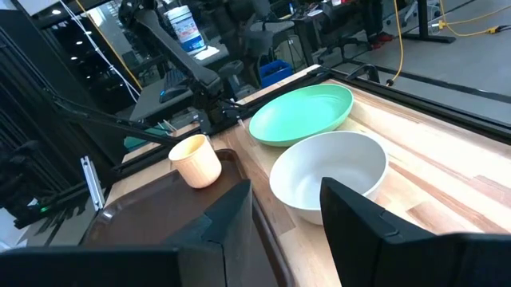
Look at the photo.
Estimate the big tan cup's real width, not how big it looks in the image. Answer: 8.0 cm.
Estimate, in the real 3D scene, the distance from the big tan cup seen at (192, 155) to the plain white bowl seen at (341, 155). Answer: 27.7 cm.
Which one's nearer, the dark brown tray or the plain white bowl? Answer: The plain white bowl.
